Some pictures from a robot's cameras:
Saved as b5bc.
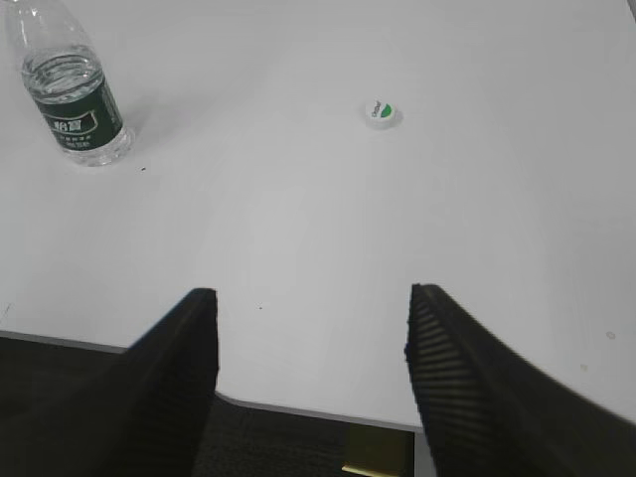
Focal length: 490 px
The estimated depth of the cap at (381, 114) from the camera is four hundred ninety-three millimetres.
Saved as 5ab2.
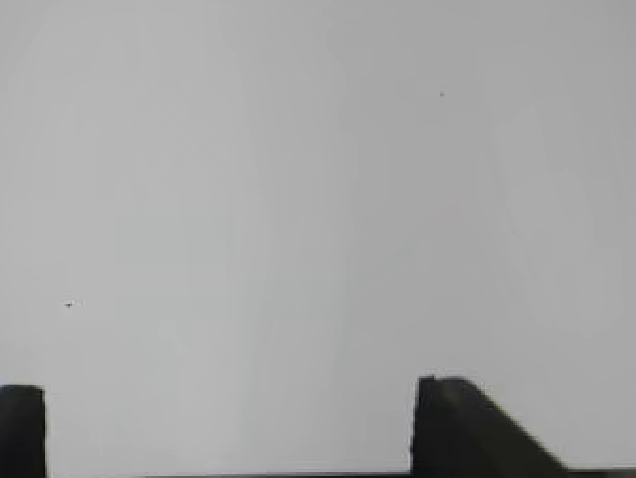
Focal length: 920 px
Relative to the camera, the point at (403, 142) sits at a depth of three hundred ninety-two millimetres.
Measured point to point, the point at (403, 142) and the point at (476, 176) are thirty-three millimetres apart.
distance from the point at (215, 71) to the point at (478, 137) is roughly one hundred fourteen millimetres
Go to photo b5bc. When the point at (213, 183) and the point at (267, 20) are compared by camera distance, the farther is the point at (267, 20).
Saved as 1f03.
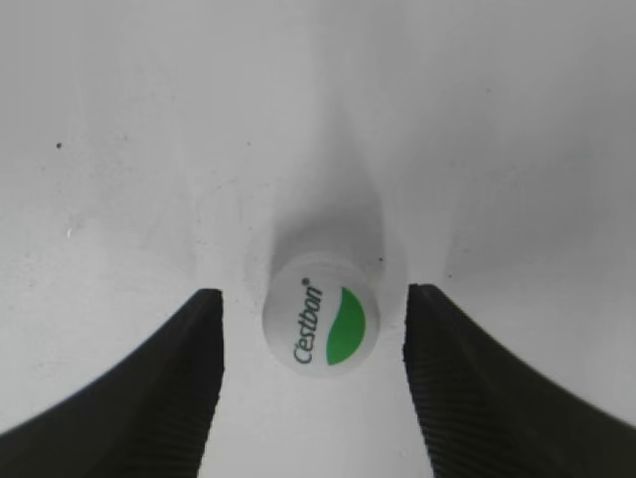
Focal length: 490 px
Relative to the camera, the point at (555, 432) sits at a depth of sixty-four millimetres.
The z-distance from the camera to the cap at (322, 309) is one hundred twenty-one millimetres.
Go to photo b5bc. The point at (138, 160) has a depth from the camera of four hundred fifty millimetres.
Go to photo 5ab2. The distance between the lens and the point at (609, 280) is three hundred eighty millimetres.
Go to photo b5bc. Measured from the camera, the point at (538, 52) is five hundred sixty-one millimetres away.
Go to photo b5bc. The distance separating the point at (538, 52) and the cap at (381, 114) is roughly two hundred sixteen millimetres.
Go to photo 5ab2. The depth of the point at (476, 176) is three hundred ninety millimetres.
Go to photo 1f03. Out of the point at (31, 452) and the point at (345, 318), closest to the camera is the point at (31, 452).
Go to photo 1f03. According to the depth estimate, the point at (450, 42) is one hundred fifteen millimetres from the camera.
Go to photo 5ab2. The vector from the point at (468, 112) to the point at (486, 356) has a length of one hundred three millimetres.
